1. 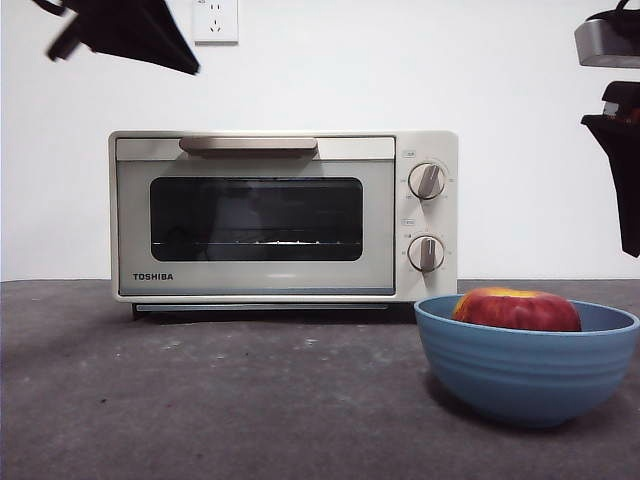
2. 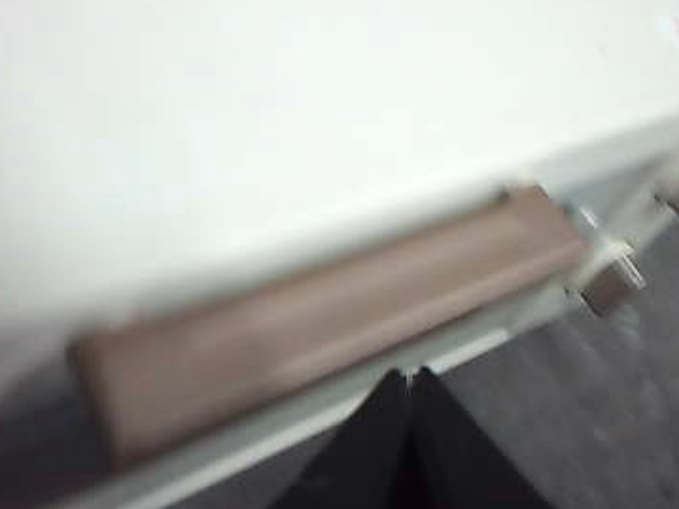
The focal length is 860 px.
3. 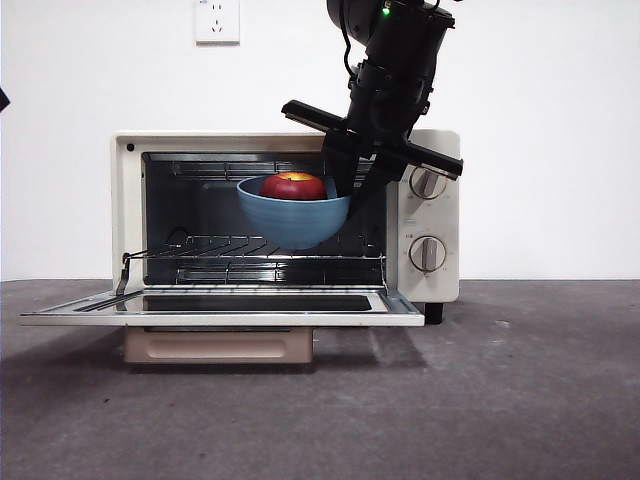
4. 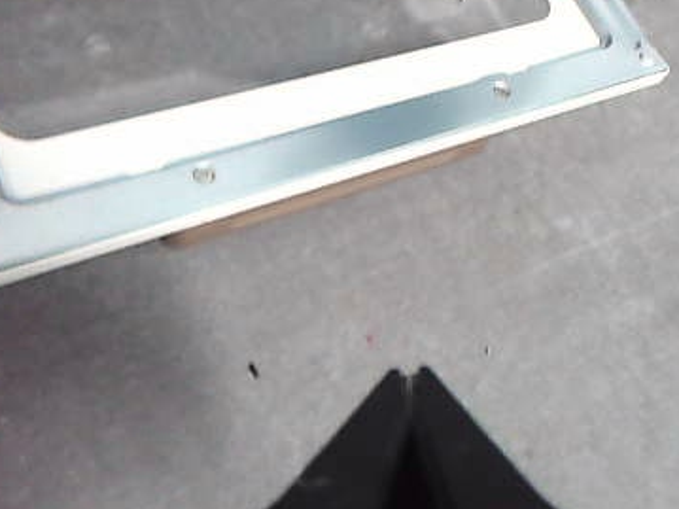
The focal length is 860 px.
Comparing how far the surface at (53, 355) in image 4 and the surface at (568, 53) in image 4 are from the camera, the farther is the surface at (568, 53) in image 4.
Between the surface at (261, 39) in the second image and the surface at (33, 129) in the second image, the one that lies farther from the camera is the surface at (261, 39) in the second image.
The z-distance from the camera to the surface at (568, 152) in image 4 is 37.6 cm.
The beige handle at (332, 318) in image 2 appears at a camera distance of 19.8 cm.
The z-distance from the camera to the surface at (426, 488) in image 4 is 10.0 cm.
